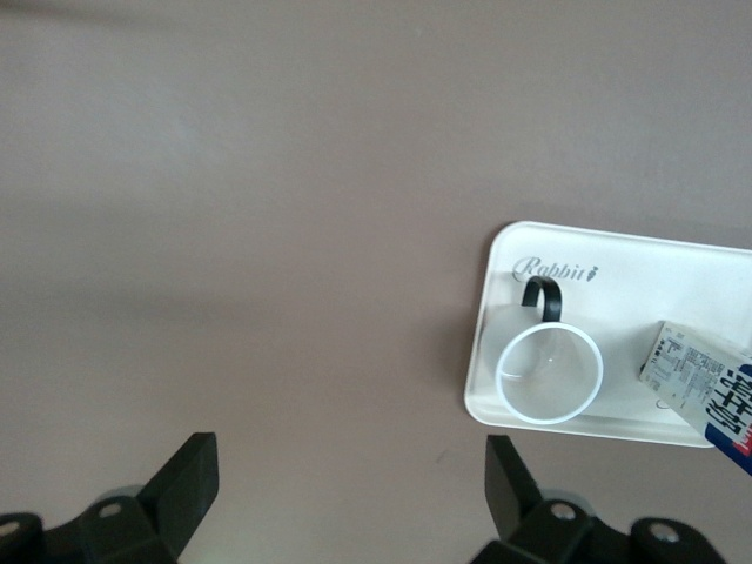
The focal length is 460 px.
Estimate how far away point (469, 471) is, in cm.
51.9
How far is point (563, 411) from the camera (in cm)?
41.5
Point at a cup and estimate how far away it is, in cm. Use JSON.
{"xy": [549, 367], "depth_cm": 48.5}
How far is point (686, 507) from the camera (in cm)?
53.0
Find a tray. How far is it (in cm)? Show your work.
Location: (625, 284)
Edge pixels: (599, 436), (625, 235)
Size in pixels = √((625 − 599)² + (436 − 235)²) = 203 px
Physical size ≈ 22.1 cm
Distance = focal length × physical size ÷ size in pixels = 460 × 22.1 ÷ 203 = 50.1 cm
